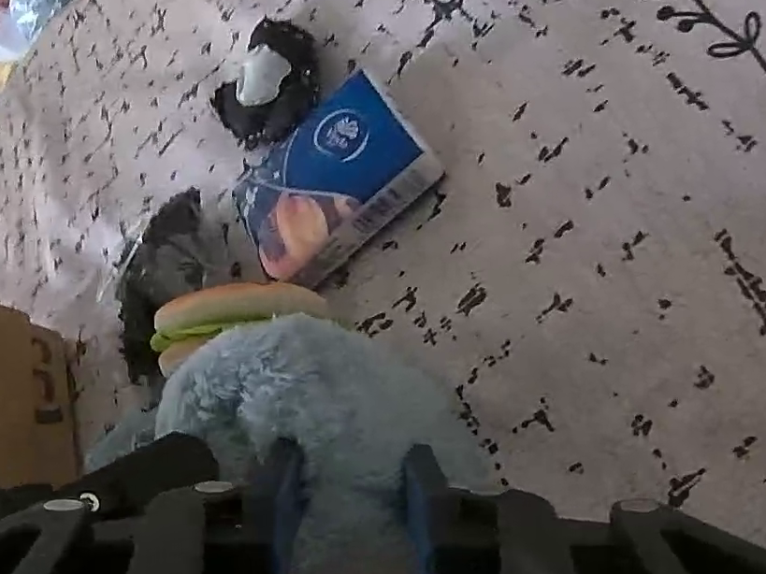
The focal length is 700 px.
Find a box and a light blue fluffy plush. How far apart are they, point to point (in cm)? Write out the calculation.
Box: at (353, 165), depth ≈ 22.6 cm
Light blue fluffy plush: at (306, 380), depth ≈ 14.5 cm
Offset across the image ≈ 6.1 cm
Depth offset = 22.6 - 14.5 = 8.1 cm
Total distance = √(offset across the image² + depth offset²) = √(6.1² + 8.1²) = 10.1 cm
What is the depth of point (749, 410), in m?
0.140
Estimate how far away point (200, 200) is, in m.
0.287
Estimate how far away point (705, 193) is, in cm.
15.8
